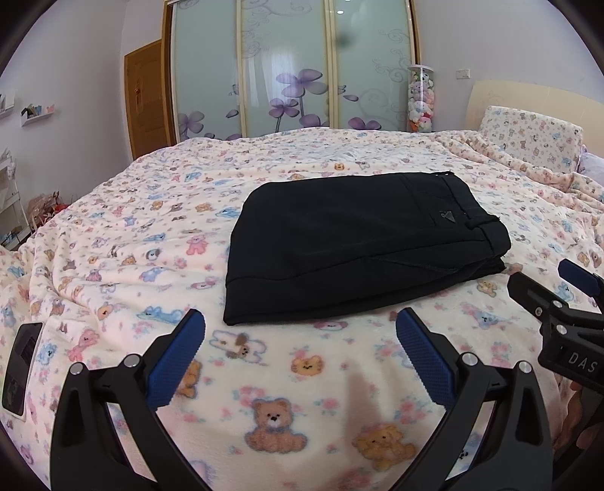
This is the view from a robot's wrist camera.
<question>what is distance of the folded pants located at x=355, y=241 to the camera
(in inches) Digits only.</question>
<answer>8.7</answer>
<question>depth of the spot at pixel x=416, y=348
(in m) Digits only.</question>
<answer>0.085</answer>
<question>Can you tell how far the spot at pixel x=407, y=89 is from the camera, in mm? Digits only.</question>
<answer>1744</answer>
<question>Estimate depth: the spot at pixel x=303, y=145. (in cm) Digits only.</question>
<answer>96.1</answer>
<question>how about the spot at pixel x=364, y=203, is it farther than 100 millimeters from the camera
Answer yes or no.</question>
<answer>Yes</answer>
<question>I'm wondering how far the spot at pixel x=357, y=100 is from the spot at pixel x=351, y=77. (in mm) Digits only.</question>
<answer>246</answer>
